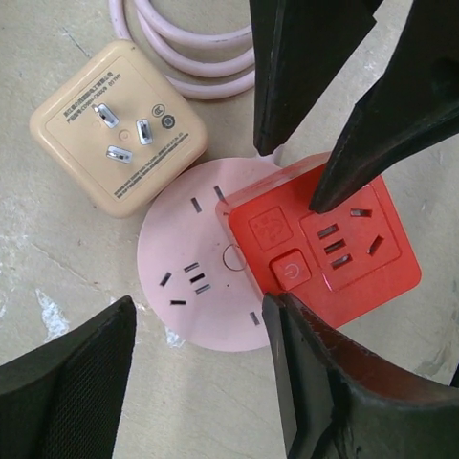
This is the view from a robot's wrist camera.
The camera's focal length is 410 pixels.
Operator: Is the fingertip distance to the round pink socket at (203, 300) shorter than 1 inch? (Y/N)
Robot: N
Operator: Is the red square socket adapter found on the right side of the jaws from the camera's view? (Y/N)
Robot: Y
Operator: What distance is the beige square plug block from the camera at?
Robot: The z-distance from the camera to the beige square plug block is 7 inches.
